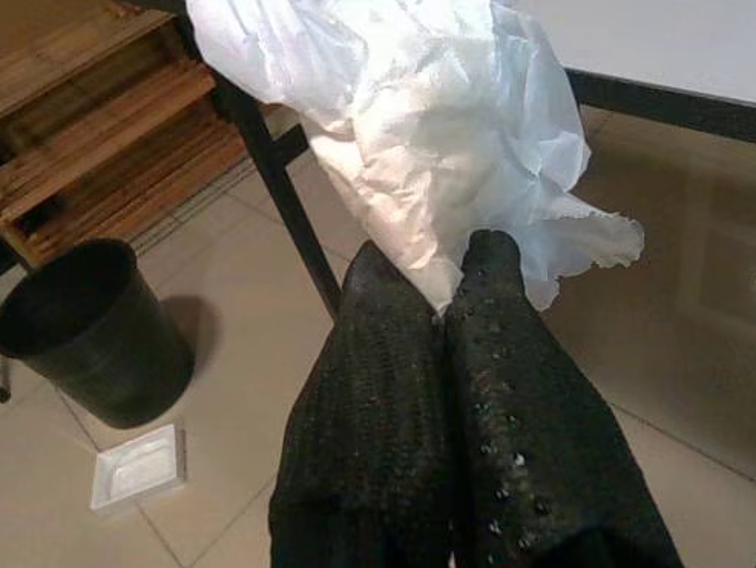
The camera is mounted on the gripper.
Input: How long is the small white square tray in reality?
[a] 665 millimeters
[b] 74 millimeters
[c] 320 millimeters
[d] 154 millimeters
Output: [d]
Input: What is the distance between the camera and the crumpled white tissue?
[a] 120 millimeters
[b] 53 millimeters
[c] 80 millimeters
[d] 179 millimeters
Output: [c]
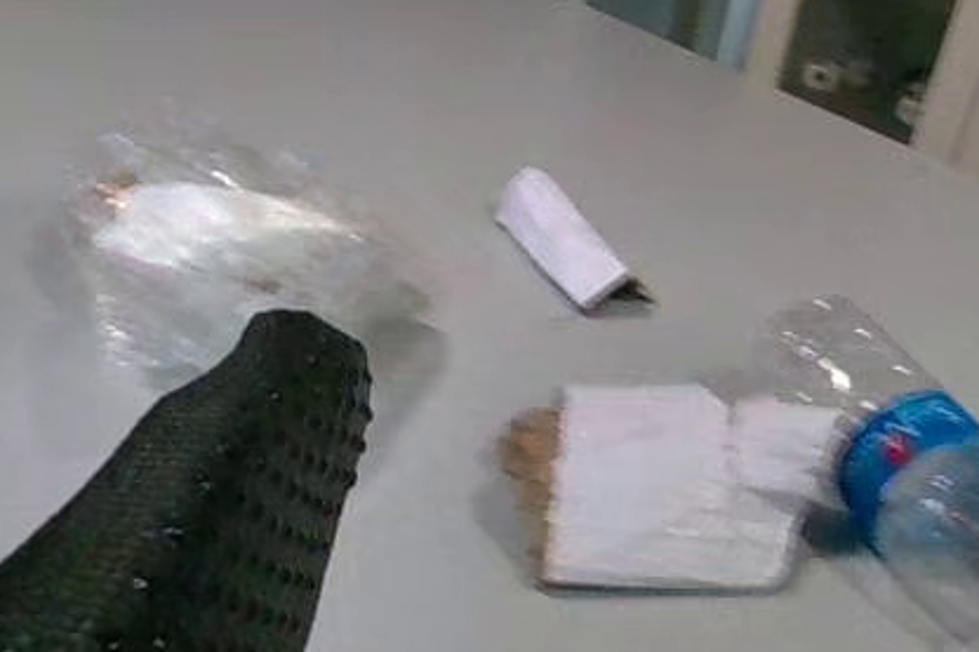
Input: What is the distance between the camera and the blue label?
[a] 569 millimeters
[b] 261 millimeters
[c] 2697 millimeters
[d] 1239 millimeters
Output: [b]
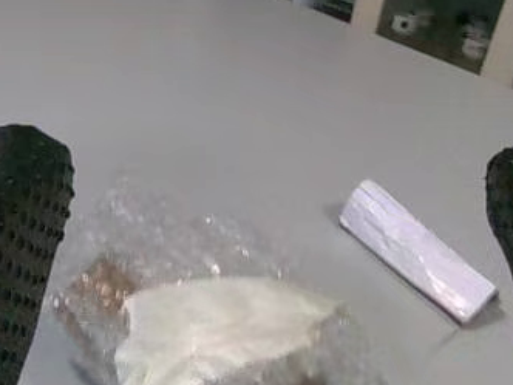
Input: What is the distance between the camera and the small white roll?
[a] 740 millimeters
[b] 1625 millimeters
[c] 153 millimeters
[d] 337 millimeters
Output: [d]
